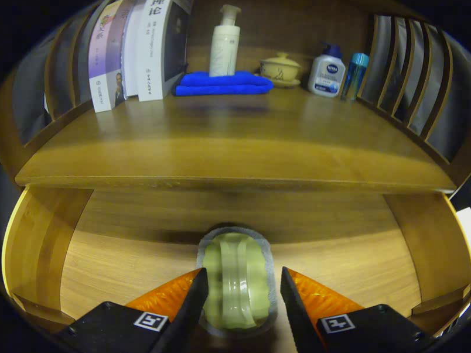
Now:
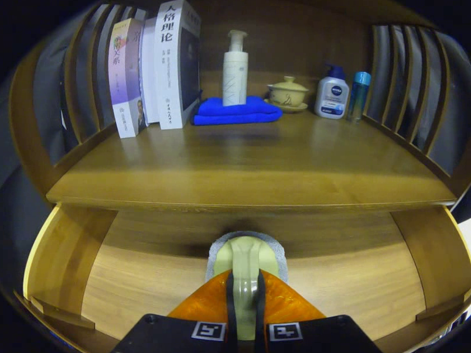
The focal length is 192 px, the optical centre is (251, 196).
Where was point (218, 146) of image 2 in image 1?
[202, 117]
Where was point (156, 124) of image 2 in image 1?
[135, 97]
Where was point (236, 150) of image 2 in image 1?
[221, 121]
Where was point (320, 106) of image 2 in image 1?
[314, 83]
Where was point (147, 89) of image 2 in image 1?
[128, 62]
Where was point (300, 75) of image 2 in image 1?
[294, 53]
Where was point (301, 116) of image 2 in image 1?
[293, 92]
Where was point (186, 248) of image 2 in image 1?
[165, 233]
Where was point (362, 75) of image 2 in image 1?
[360, 56]
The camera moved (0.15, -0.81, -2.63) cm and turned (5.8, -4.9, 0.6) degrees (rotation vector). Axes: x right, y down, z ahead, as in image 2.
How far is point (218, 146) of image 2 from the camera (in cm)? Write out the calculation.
Match in image 1: (202, 117)
Lens distortion: too large to triangulate
Depth by eye ≈ 20.9 cm
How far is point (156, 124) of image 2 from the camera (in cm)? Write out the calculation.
Match in image 1: (135, 97)
Lens distortion: too large to triangulate
Depth by eye ≈ 27.4 cm
